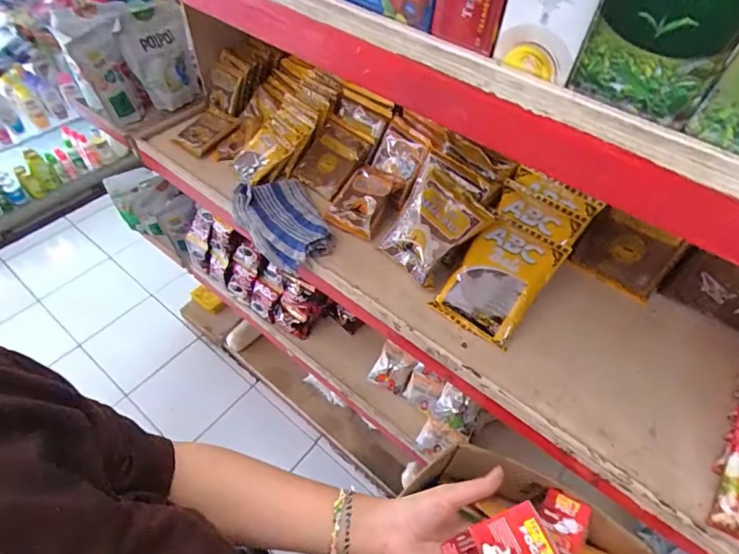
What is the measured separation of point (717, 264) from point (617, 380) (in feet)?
0.793

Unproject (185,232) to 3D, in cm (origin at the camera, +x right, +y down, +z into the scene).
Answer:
(-50.3, -12.2, 120.2)

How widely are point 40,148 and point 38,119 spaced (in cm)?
13.0

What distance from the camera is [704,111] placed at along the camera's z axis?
0.911 ft

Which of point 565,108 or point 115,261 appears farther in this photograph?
point 115,261

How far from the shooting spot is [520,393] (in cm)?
60.8

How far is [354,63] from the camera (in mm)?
425

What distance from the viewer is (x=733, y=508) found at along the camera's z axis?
51.1 centimetres

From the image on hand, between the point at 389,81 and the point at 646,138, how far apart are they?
0.219m

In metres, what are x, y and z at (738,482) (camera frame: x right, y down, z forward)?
(0.432, 0.241, 0.516)

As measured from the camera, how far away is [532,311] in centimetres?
67.7

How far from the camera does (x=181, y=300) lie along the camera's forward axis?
5.841 feet

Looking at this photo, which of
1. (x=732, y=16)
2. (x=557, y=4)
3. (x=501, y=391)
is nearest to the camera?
(x=732, y=16)

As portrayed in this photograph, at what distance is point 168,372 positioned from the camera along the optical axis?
1.696 metres

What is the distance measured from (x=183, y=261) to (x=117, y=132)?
16.02 inches

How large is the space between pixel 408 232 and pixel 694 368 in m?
0.463

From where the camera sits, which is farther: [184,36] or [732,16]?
[184,36]

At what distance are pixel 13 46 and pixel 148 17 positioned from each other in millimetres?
1327

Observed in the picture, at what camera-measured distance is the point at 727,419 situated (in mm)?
596

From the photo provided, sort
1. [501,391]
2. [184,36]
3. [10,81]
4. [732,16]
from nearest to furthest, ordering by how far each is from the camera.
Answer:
[732,16]
[501,391]
[184,36]
[10,81]

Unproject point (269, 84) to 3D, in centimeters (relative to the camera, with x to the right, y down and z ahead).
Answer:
(-21.7, -42.1, 96.1)

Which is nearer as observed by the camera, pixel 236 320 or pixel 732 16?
pixel 732 16

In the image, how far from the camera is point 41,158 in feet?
6.897
